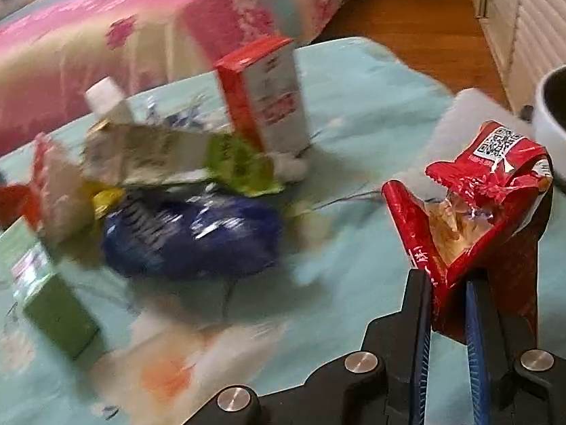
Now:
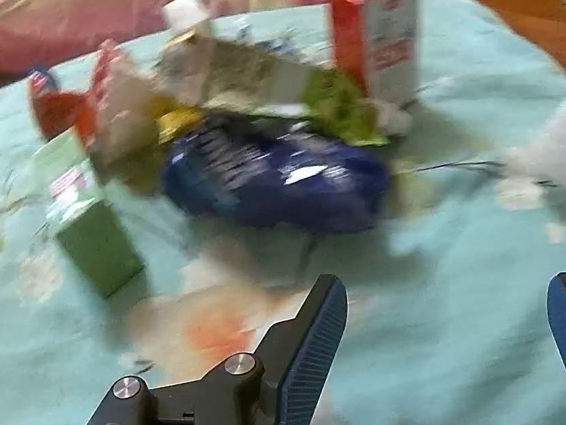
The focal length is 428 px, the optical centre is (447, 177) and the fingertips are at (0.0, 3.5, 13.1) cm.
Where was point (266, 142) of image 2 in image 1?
[177, 206]
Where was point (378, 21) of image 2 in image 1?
[260, 83]
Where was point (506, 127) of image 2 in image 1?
[393, 155]
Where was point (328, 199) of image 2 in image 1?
[232, 246]
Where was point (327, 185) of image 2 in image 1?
[228, 234]
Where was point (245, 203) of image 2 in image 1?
[168, 260]
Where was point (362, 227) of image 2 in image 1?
[265, 266]
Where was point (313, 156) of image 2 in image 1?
[216, 211]
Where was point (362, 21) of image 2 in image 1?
[246, 85]
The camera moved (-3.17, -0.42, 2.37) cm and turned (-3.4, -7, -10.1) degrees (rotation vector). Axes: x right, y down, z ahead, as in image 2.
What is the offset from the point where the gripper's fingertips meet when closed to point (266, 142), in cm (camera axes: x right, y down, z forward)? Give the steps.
Same point in image 1: (177, 206)
Lens distortion: too large to triangulate
Estimated depth ~ 18.2 cm
Right of the camera ~ -8.2 cm
Down from the camera ~ -1.6 cm
From the fingertips = (right, down, depth) - fingertips = (-8.2, -1.6, 18.2) - (0.0, 3.5, 13.1) = (-8.2, -5.1, 5.1) cm
Is that point where the fingertips would close? no
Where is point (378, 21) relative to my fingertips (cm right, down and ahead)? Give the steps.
Same point in image 1: (260, 83)
Lens distortion: too large to triangulate
Estimated depth ~ 22.2 cm
Right of the camera ~ -3.8 cm
Down from the camera ~ -8.6 cm
From the fingertips = (right, down, depth) - fingertips = (-3.8, -8.6, 22.2) - (0.0, 3.5, 13.1) = (-3.8, -12.1, 9.1) cm
Is that point where the fingertips would close? no
